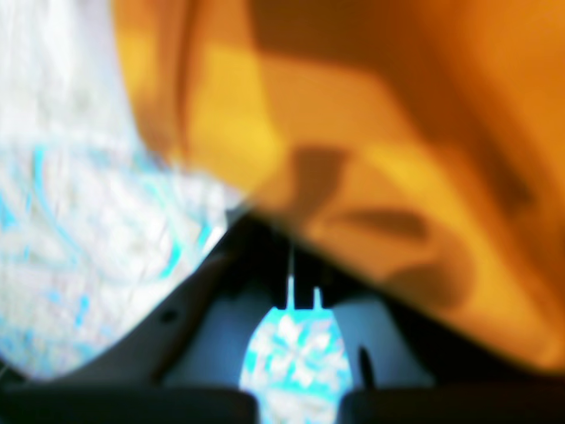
**Question:** Camera distance of the surface at (98,297), in millimetres? No need to be exact.
**Answer:** 241 mm.

**Question:** The surface at (89,323) is how far from the camera, in millimetres? No need to be exact.
**Answer:** 274 mm.

**Question:** Compute the depth of the surface at (478,31) in camera coordinates. In millimetres, please. No need to be exact.
**Answer:** 77 mm.

**Question:** How much further away from here is the surface at (46,327) than the surface at (14,102), in millimetres? No need to be exact.
**Answer:** 155 mm.

**Question:** Give me the depth of the surface at (53,87). In millimetres, please. No need to be exact.
**Answer:** 143 mm.

**Question:** camera to the surface at (73,112) distance pls
In millimetres, please. No need to be exact.
**Answer:** 147 mm.

